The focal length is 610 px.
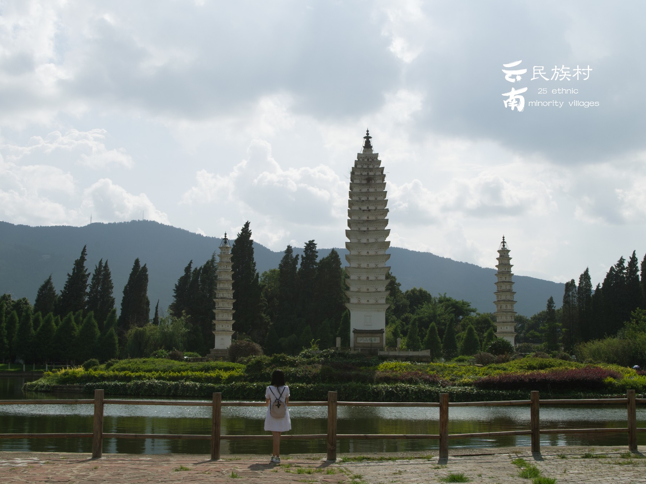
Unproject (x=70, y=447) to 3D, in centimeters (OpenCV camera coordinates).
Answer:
(-590, 480, 1441)

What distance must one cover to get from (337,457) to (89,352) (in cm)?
5046

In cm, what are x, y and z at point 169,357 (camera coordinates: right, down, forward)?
(-1184, 894, 4726)

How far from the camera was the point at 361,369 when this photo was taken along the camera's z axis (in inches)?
1349

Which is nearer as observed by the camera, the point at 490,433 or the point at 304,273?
the point at 490,433

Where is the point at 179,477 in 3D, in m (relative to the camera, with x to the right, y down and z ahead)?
(-2.05, 3.38, 8.80)

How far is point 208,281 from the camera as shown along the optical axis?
65.1 metres

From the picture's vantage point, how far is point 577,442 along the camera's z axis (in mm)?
14627

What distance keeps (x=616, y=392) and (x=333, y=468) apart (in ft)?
75.8

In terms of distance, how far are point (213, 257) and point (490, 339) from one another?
31059mm

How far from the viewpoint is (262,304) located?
6421 centimetres

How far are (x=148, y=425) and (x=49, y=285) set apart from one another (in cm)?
5881

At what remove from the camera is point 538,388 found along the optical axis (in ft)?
94.4

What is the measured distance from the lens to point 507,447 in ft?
41.6

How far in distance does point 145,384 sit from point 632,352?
3209 cm

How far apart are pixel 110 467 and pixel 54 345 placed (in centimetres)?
5110

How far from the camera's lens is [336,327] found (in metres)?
64.0

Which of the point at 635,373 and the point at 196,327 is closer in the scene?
the point at 635,373

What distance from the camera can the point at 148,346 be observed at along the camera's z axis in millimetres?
50835

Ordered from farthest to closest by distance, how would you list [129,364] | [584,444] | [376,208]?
[376,208] > [129,364] > [584,444]

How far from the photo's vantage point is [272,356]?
36568 millimetres

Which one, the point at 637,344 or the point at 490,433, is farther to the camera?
the point at 637,344

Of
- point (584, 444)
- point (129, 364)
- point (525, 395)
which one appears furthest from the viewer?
point (129, 364)
